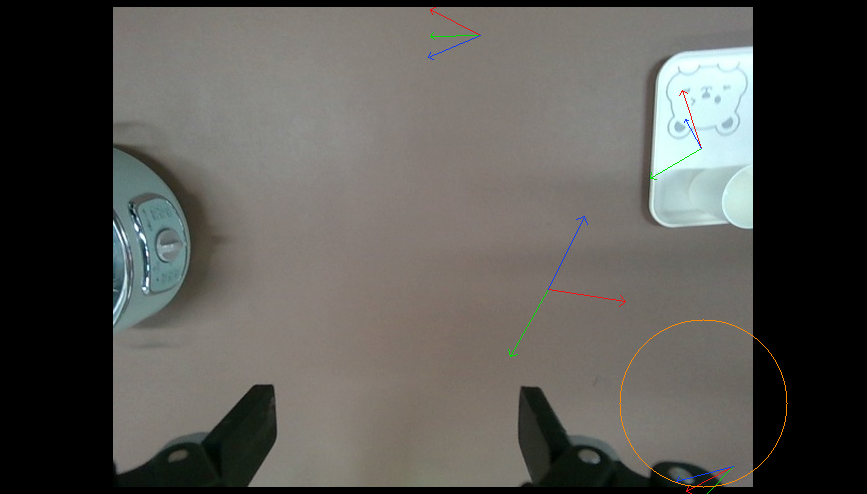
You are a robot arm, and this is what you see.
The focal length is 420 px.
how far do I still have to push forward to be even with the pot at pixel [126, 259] Around 11.4 inches
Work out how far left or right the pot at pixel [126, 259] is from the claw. Left: 12.4 inches
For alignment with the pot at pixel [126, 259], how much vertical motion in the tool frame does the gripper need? Up: 1.1 inches
